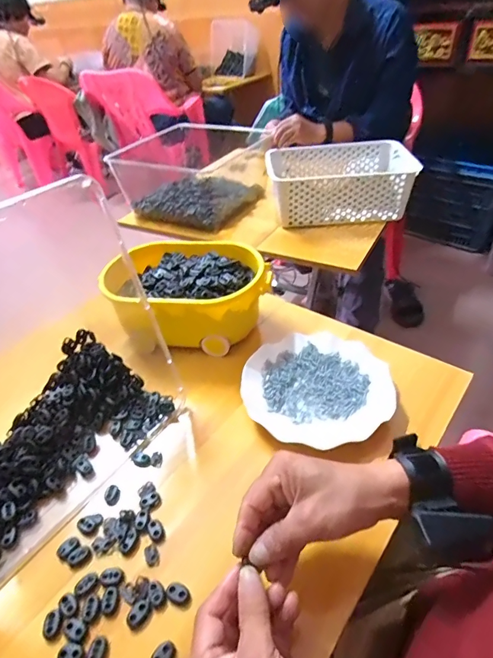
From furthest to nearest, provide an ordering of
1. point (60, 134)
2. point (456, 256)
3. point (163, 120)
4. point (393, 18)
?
point (60, 134) > point (163, 120) > point (456, 256) > point (393, 18)

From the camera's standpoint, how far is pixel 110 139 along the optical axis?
2.255m

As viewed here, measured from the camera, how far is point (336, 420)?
49.1 cm

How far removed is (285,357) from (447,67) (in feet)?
4.846

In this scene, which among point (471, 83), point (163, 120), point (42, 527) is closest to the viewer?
point (42, 527)

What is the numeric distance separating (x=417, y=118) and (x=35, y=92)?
1.973m

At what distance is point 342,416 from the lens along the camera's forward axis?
19.40 inches

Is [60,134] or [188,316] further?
[60,134]

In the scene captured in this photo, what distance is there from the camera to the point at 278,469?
33.4cm

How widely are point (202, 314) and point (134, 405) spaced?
0.485ft

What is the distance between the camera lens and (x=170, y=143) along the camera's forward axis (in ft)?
7.909

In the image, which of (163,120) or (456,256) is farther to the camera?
(163,120)

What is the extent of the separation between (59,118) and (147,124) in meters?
0.609

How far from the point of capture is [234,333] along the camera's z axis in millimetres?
576

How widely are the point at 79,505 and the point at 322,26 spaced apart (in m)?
1.400

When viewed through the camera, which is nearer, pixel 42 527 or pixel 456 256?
pixel 42 527

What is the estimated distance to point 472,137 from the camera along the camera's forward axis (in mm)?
1671

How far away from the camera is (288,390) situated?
0.527 metres

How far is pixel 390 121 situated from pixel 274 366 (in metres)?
1.267

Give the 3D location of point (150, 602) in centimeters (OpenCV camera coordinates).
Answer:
(-8.5, 24.0, 35.8)

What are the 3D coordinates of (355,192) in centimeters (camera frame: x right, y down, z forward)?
(22.8, -28.6, 85.3)

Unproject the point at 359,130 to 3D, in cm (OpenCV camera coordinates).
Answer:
(40.7, -71.3, 146.2)

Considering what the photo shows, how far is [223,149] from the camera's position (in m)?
2.246
